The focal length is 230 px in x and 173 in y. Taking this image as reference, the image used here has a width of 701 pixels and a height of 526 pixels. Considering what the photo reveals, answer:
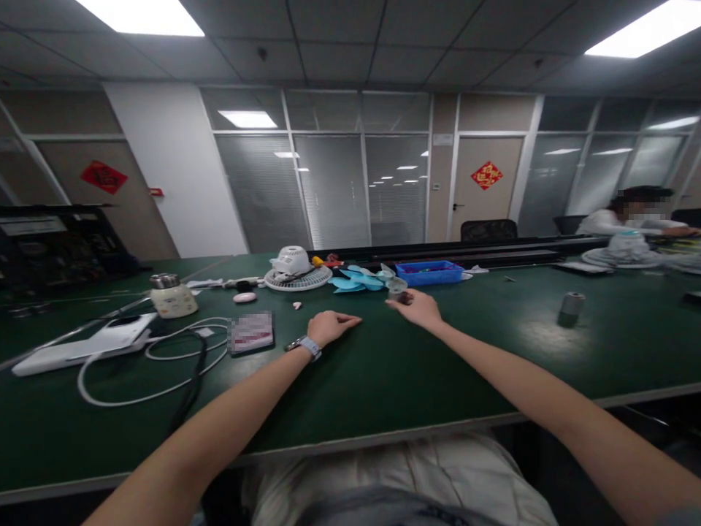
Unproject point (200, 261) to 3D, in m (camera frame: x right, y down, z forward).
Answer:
(-0.756, -0.008, 1.252)

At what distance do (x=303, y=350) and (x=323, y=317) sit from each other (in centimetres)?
9.5

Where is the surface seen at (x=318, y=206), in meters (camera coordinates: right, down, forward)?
(-0.453, -1.106, 3.459)

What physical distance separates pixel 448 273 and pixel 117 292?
3.590ft

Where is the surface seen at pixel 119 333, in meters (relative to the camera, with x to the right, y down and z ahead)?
(-0.421, 0.173, 0.465)

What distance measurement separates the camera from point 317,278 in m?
0.752

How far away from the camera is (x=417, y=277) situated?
0.704 meters

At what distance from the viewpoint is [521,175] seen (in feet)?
9.941

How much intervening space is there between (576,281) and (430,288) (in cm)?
49.1

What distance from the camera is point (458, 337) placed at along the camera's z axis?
1.122 feet

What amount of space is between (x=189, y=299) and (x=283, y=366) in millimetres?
432

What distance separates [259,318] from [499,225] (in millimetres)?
1737

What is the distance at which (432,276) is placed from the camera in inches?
27.58

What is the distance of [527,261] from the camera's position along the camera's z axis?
2.735ft

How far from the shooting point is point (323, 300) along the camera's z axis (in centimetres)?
68.0

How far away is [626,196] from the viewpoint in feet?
4.704

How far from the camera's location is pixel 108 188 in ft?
8.902
